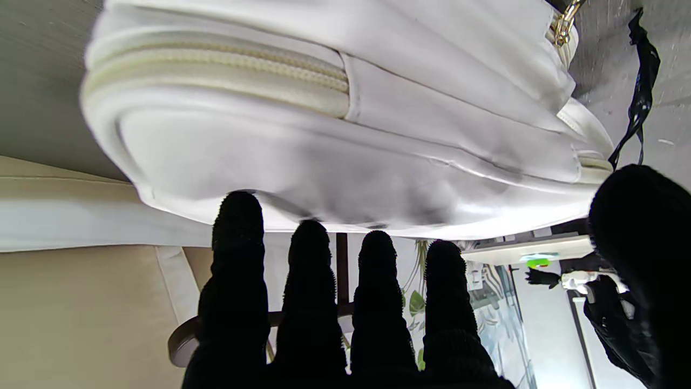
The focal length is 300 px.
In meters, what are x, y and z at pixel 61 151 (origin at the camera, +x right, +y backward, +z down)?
(-0.288, -0.287, -0.039)

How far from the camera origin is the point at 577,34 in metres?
0.165

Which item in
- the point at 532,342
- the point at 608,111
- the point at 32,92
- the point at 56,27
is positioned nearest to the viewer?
the point at 56,27

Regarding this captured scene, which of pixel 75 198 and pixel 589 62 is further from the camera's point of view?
pixel 75 198

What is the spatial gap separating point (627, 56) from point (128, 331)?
20.17 inches

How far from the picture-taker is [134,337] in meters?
0.325

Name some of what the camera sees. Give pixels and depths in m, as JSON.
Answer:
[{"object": "dark strip", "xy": [640, 92], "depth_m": 0.231}]

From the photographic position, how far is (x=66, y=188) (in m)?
0.326

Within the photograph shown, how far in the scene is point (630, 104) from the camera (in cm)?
24.7

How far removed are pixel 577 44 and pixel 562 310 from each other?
124.41 inches

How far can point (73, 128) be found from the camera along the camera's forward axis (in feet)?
0.819

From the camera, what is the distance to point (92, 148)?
28.8cm

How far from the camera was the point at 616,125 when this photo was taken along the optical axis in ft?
0.921

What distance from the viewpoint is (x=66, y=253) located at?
12.25 inches

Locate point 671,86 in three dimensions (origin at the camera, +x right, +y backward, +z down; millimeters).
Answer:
(252, -227, -83)

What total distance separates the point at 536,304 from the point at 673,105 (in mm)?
3028

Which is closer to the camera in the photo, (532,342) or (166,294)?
(166,294)
